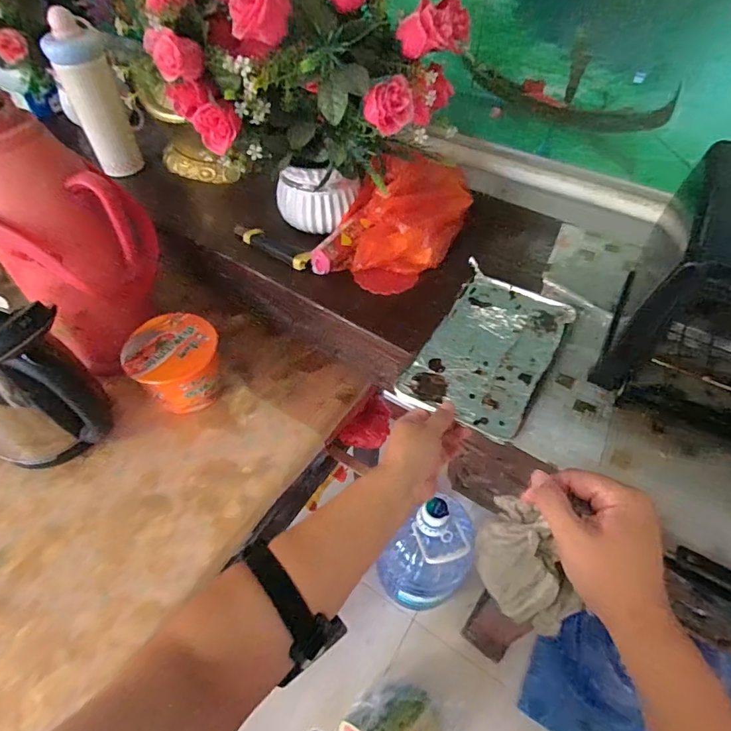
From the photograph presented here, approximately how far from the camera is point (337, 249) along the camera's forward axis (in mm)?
630

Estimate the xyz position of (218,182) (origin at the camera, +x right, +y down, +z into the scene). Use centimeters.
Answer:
(-26.8, -33.4, 82.7)

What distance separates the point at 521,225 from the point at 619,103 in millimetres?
209

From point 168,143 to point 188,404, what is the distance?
1.710ft

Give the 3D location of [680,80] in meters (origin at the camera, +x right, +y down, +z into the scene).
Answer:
(0.421, -0.381, 0.602)

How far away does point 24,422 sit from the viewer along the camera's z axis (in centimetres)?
64.1

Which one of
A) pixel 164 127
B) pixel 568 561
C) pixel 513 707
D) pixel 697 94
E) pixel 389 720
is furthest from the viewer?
pixel 513 707

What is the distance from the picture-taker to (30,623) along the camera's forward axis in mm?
546

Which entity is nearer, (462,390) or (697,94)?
(462,390)

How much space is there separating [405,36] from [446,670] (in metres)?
1.406

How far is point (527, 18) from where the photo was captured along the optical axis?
652 mm

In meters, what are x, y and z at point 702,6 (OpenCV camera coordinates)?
(0.411, -0.438, 0.548)

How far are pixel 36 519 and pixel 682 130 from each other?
1.042 m

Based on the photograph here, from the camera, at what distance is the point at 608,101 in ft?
2.173

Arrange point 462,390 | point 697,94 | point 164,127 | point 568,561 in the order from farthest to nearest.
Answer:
point 164,127
point 697,94
point 462,390
point 568,561

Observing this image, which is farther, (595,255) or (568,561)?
(595,255)

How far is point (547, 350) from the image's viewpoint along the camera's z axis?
1.797 feet

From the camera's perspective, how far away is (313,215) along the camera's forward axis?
67.2 centimetres

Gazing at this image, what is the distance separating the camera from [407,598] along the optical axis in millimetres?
1199

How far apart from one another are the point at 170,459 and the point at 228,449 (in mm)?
94

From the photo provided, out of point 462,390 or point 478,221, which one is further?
point 478,221

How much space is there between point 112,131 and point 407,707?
4.398 ft

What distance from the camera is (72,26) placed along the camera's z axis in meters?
0.688
